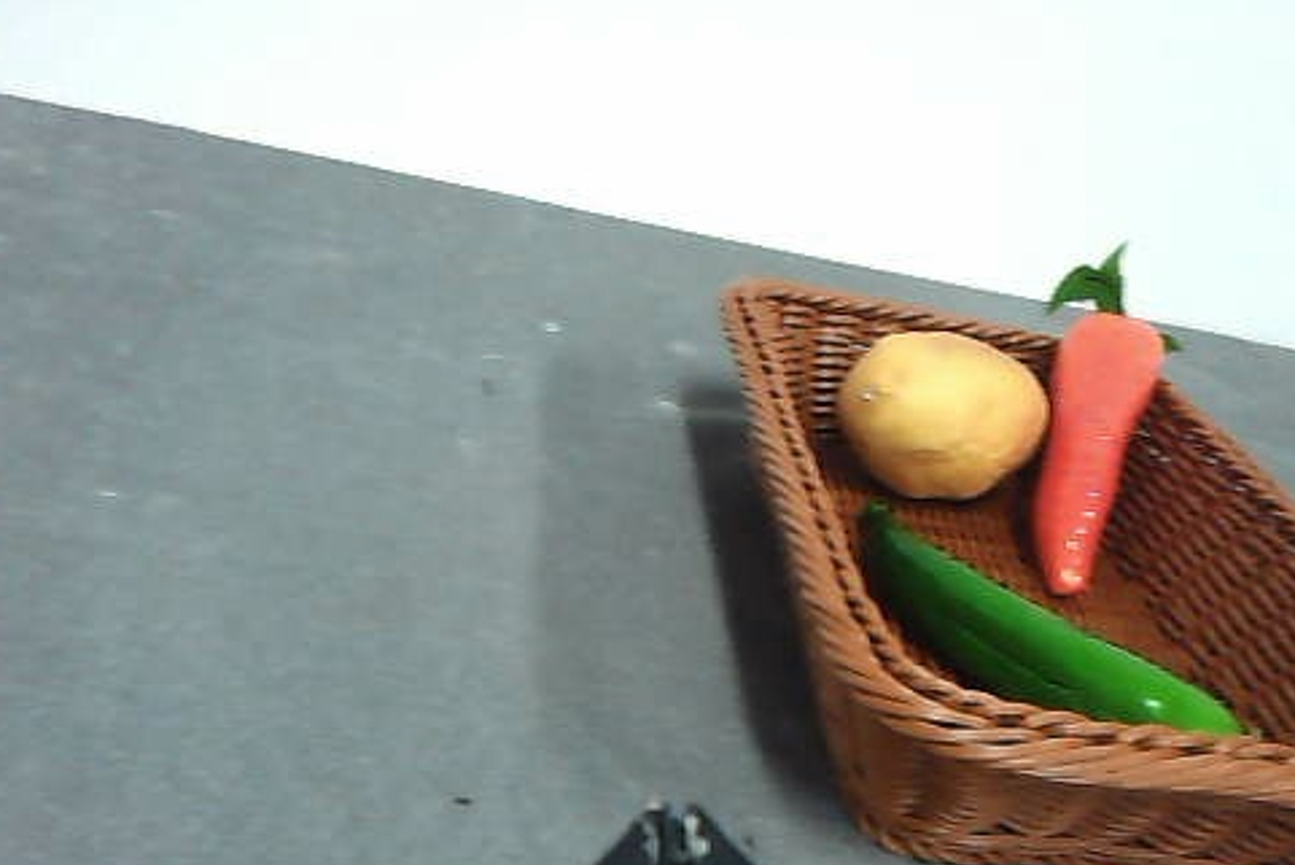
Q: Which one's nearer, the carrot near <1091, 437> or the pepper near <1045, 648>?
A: the pepper
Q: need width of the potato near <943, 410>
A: approx. 8.0 centimeters
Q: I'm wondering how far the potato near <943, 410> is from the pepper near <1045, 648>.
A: approx. 12.4 centimeters
